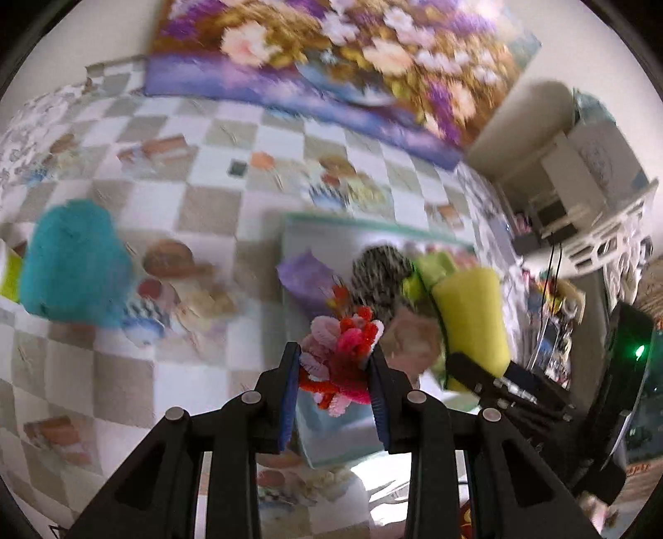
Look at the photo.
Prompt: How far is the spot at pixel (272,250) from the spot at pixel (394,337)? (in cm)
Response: about 14.1 centimeters

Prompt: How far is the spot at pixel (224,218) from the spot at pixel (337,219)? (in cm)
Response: about 11.5 centimeters

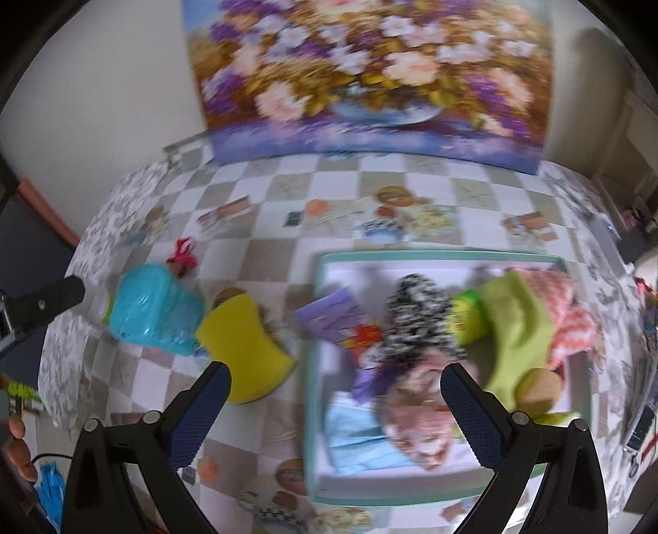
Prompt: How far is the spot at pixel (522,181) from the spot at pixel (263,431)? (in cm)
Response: about 49.4 centimeters

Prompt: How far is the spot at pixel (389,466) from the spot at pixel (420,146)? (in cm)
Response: about 41.2 centimeters

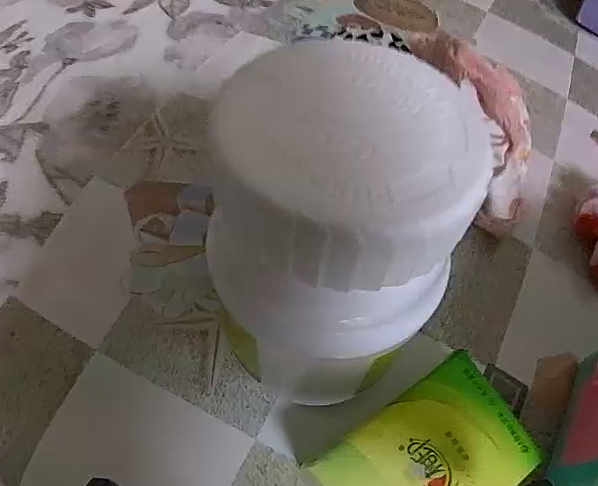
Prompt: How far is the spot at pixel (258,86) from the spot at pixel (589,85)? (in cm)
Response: about 27.3 centimeters

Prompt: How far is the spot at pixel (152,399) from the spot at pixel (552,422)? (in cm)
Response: about 14.6 centimeters

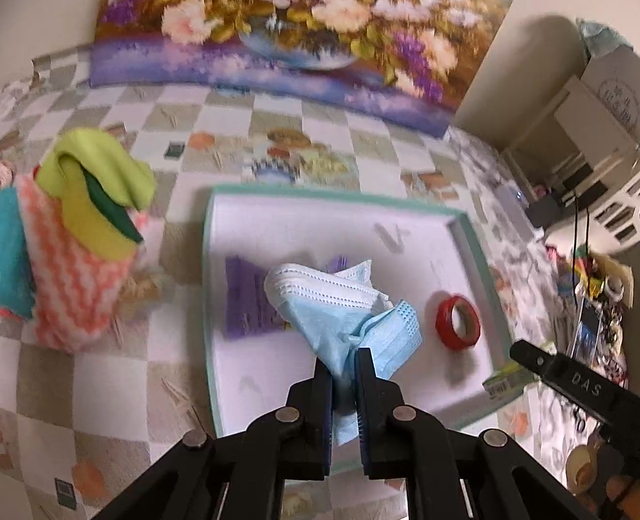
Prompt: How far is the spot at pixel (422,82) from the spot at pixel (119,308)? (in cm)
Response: about 48.1 centimeters

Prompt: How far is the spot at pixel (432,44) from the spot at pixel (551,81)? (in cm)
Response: about 35.0 centimeters

